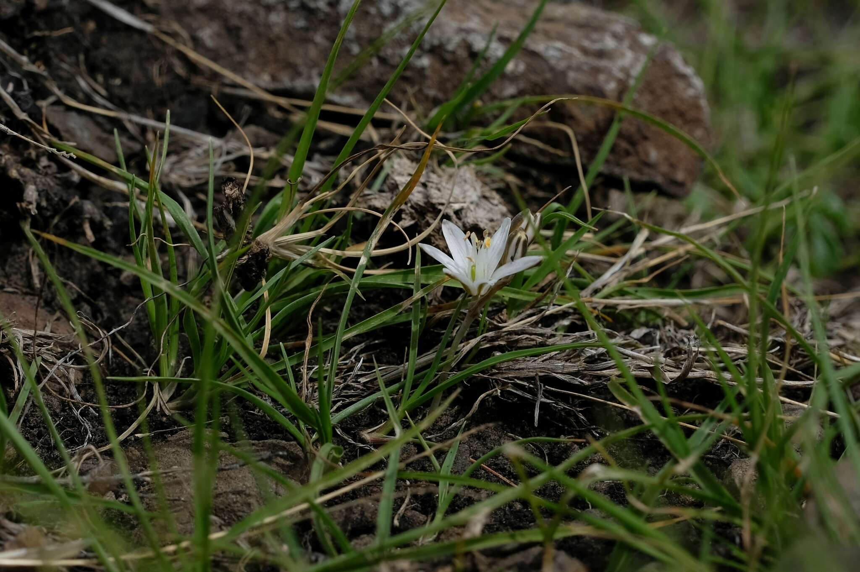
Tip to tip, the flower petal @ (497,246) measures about 0.5 inches.
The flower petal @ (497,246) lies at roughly 7.9 inches from the camera.
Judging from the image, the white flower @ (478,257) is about 1.0 inches long.
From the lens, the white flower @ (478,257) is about 7.9 inches away.
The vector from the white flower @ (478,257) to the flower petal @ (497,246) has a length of 0.2 inches.
